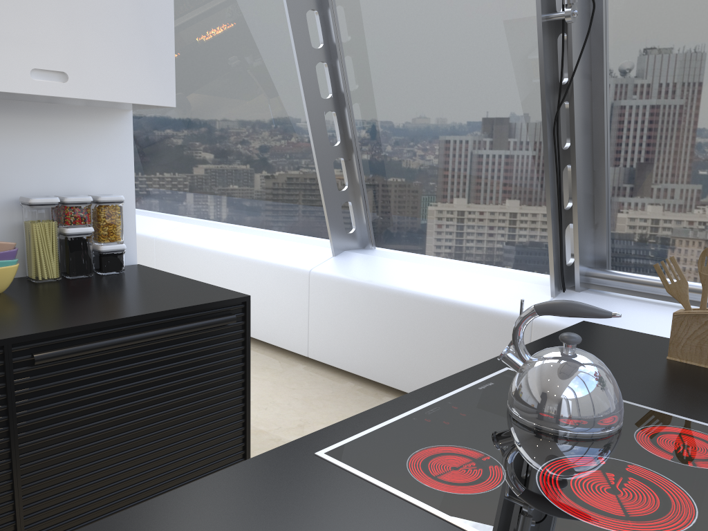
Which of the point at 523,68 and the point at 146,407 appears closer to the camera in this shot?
the point at 146,407

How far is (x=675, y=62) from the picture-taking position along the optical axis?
2.54m

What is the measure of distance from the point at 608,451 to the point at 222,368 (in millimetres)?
1402

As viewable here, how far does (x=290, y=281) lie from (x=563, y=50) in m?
2.20

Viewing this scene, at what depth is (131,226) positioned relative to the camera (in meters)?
2.68

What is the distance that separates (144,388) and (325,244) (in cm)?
254

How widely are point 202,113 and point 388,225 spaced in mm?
1986

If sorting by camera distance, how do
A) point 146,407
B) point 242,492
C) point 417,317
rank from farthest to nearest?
point 417,317, point 146,407, point 242,492

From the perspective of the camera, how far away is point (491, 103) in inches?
125

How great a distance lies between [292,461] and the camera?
1.00 meters

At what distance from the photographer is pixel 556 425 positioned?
113 centimetres

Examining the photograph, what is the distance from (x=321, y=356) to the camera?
3915 millimetres

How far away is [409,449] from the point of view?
1.05 m

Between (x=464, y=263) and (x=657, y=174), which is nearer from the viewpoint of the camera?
(x=657, y=174)

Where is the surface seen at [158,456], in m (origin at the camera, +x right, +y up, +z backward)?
(-0.64, -0.63, -2.01)

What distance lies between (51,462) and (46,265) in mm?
823

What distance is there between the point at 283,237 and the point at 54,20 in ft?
9.04

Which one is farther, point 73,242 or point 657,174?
point 657,174

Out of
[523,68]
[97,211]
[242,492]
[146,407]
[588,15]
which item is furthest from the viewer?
[523,68]

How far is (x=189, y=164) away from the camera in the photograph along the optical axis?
17.7ft

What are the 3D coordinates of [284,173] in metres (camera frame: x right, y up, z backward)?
(-0.52, 0.68, -4.55)

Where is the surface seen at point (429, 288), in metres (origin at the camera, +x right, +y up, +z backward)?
(0.41, -0.13, -3.35)

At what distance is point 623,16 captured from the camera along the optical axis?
8.53ft
